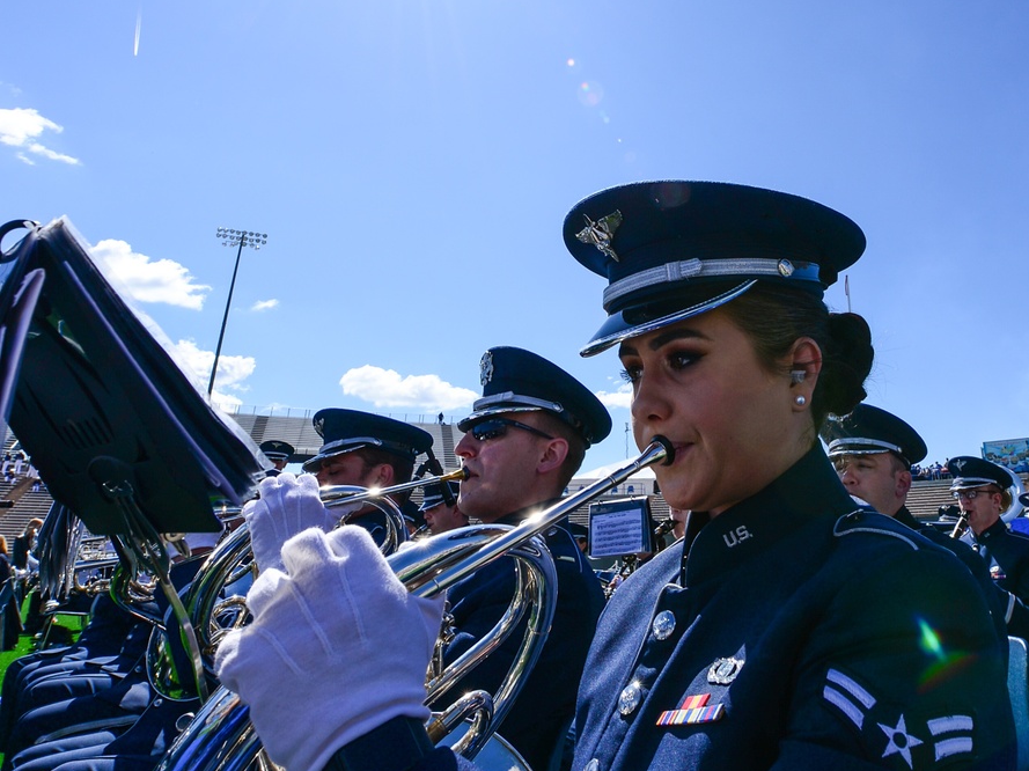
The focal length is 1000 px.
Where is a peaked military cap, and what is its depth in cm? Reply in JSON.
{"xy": [702, 249], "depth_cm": 103.6}
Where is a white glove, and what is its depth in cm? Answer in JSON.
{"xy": [329, 650], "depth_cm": 62.8}
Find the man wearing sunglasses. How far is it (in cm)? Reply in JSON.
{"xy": [507, 489], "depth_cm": 195.0}
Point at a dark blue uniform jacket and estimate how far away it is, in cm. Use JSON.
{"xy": [556, 653], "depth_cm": 157.1}
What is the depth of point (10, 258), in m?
0.93
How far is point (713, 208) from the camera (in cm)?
106.1
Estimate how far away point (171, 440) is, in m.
1.00
